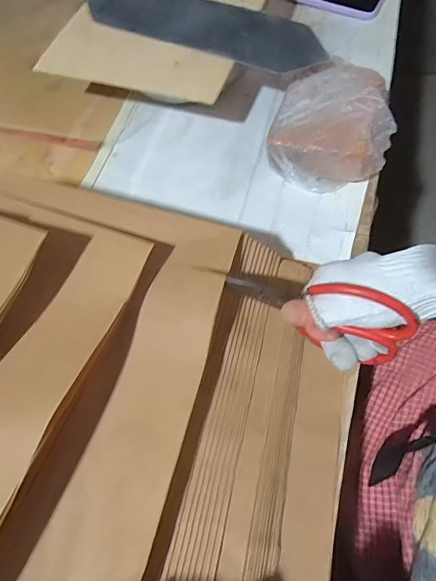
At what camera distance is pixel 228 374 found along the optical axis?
1.171 ft

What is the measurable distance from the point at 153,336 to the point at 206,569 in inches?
6.49

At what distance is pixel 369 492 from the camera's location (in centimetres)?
44.2

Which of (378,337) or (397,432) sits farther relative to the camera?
(397,432)

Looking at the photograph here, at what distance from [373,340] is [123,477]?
20.9cm

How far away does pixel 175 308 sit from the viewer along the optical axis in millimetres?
336

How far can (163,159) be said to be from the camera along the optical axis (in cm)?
53.0

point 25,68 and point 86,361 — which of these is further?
point 25,68

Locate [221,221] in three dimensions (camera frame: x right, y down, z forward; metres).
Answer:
(0.006, -0.083, 0.481)

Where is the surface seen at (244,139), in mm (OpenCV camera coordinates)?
(36, -201, 529)

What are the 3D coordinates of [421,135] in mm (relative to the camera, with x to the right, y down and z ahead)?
(665, -508, 1246)

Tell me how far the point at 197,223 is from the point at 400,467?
1.064ft

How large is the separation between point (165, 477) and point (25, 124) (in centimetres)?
51.5

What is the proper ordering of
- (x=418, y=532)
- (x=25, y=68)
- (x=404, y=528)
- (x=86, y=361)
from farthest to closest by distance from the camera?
(x=25, y=68) → (x=404, y=528) → (x=418, y=532) → (x=86, y=361)

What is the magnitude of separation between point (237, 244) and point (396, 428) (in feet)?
0.88

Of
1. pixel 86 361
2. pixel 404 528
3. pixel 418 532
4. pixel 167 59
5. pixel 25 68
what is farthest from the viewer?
pixel 25 68

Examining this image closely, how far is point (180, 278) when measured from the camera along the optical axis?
0.35 meters

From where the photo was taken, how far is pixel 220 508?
0.32 meters

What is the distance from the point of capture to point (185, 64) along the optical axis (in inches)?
18.95

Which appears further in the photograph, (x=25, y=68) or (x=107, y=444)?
(x=25, y=68)

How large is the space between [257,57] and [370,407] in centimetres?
43.1

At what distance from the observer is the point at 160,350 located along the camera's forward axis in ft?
1.10

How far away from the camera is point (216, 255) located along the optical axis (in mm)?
355
